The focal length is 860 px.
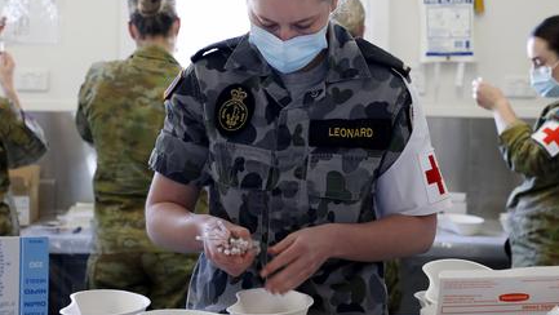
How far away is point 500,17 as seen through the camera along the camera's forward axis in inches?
156

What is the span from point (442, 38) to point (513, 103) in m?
0.46

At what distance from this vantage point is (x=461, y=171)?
397 centimetres

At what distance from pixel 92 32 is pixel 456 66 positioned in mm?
1680

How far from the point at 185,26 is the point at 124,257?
4.74ft

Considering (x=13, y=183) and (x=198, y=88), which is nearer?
(x=198, y=88)

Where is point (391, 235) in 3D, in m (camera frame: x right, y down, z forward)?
(0.22, 0.16, 1.72)

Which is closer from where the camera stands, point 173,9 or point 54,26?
point 173,9

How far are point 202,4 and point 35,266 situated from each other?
2.72 metres

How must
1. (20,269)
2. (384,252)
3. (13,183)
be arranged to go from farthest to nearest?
(13,183), (384,252), (20,269)

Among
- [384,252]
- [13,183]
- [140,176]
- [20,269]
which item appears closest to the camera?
[20,269]

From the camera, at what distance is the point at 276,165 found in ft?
5.72

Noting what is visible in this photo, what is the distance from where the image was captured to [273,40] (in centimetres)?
171

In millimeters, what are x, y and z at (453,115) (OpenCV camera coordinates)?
(805, -194, 3957)

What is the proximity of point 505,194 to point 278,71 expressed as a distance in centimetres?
248

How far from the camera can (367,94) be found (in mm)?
1732

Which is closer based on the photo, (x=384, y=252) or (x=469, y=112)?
(x=384, y=252)

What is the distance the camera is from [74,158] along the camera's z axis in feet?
12.8

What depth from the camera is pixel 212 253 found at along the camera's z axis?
5.19 feet

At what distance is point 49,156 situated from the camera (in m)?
3.90

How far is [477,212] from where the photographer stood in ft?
13.1

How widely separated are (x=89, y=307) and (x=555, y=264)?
189 cm

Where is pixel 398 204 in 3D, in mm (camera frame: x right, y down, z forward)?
(245, 97, 1769)
